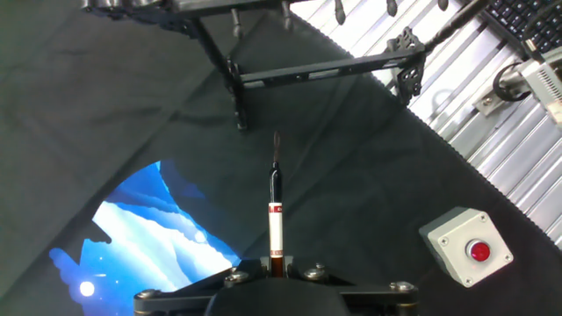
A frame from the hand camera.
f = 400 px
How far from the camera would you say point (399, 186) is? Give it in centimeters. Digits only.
61
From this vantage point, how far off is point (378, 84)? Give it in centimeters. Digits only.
61
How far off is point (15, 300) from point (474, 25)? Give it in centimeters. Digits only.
82
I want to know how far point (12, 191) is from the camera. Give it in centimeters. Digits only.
61
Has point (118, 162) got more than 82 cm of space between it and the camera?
No
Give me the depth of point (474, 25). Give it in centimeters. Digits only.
62
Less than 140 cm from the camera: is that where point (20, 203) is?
Yes
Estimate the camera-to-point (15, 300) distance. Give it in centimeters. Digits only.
60
